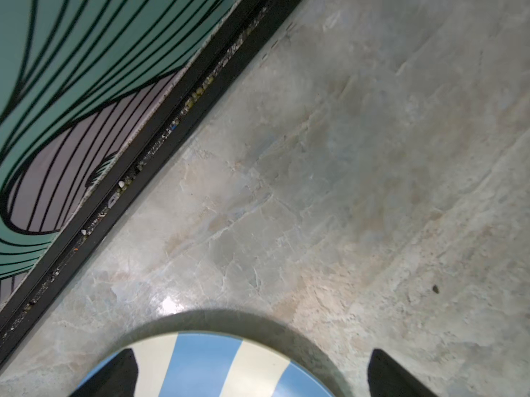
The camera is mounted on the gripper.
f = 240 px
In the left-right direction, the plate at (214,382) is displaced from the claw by 0.9 in to the left.
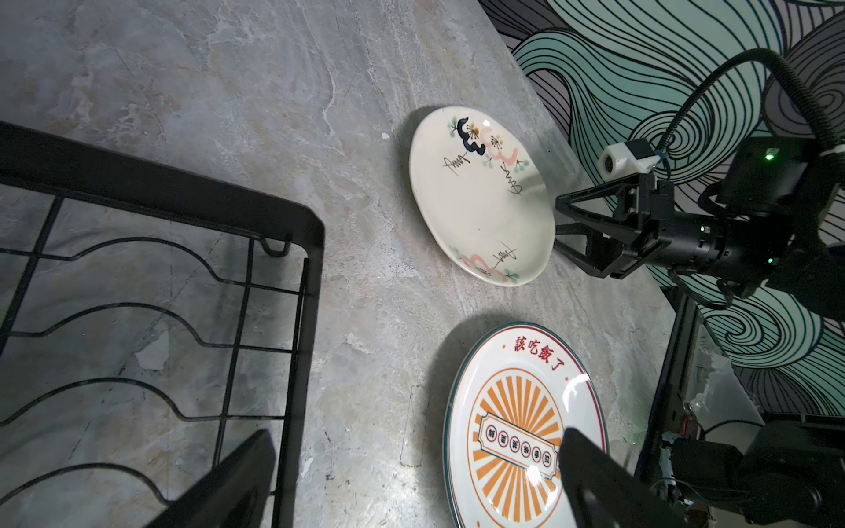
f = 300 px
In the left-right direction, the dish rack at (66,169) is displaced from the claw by 6.5 in to the left.
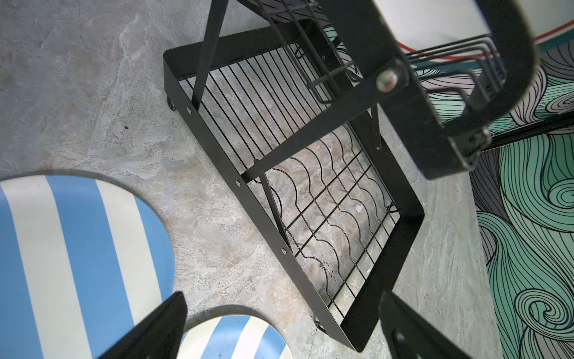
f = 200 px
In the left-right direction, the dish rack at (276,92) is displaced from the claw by 0.5 in to the left.
